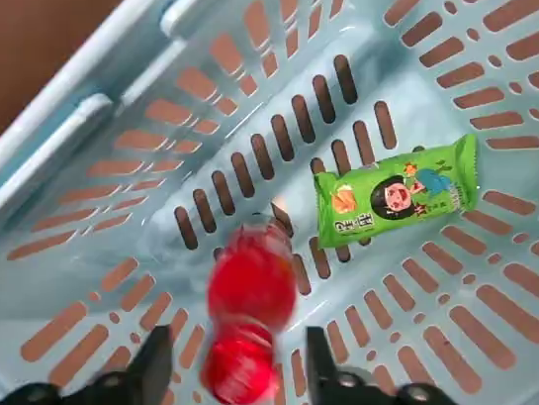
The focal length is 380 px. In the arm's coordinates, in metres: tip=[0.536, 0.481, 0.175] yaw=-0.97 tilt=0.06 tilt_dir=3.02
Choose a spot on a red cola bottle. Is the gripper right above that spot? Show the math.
Red cola bottle: at (247, 300)
Spot straight below the gripper: (240, 340)
Gap right in the image: about 0.000 m
Gap up in the image: about 0.000 m
Image right, in the arm's axes = (cos(yaw), sin(yaw)) = (cos(-0.97), sin(-0.97)) = (0.565, -0.825)
Image up, in the arm's axes = (-sin(yaw), cos(yaw)) = (0.825, 0.565)
Move = gap right * image right + gap up * image up = 0.000 * (0.565, -0.825) + 0.000 * (0.825, 0.565) = (0.000, 0.000) m
Target = tip + move = (0.536, 0.481) + (0.000, 0.000) = (0.536, 0.481) m
Distance to move = sqrt(0.000^2 + 0.000^2) = 0.000 m
Lined up (within 0.02 m)? 0.000 < 0.02, so yes
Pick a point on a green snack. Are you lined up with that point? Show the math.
Green snack: at (397, 194)
Spot straight below the gripper: (240, 340)
Gap right in the image: about 0.101 m
Gap up in the image: about 0.043 m
Image right, in the arm's axes = (cos(yaw), sin(yaw)) = (cos(-0.97), sin(-0.97)) = (0.565, -0.825)
Image up, in the arm's axes = (-sin(yaw), cos(yaw)) = (0.825, 0.565)
Move = gap right * image right + gap up * image up = 0.101 * (0.565, -0.825) + 0.043 * (0.825, 0.565) = (0.093, -0.059) m
Target = tip + move = (0.536, 0.481) + (0.093, -0.059) = (0.629, 0.422) m
Distance to move = sqrt(0.093^2 + (-0.059)^2) = 0.110 m
Lined up (within 0.02 m)? 0.110 >= 0.02, so no
